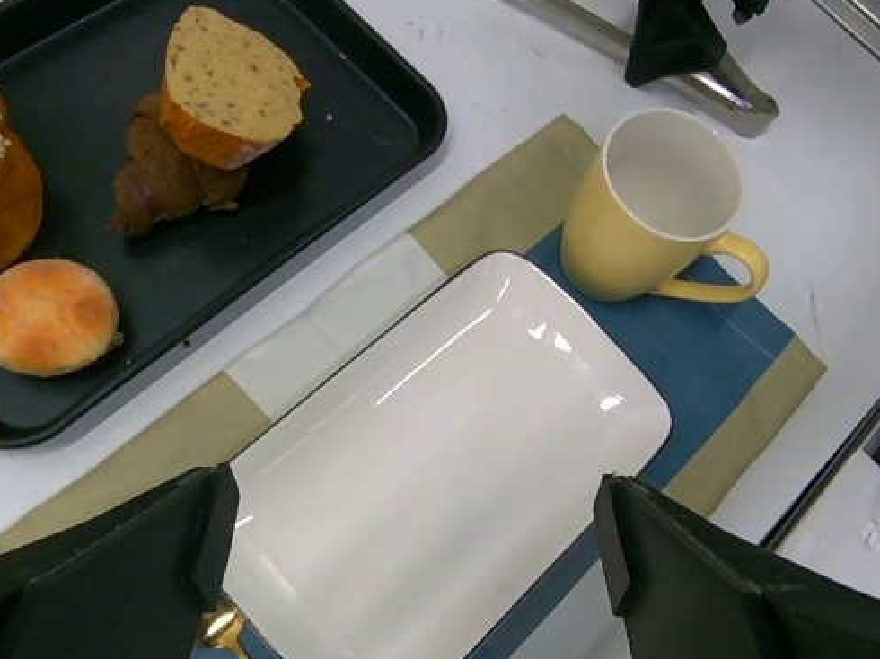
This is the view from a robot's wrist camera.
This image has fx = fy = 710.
Input: I'm wondering whether the plate near (417, 492) is less wide than 30 centimetres.
(A) No
(B) Yes
Output: B
Input: What is the longest dimension of the plate near (417, 492)?
(A) 49.0 centimetres
(B) 24.8 centimetres
Output: B
Input: Which one is closer up, the black tray or the plate near (417, 492)?
(A) the plate
(B) the black tray
Output: A
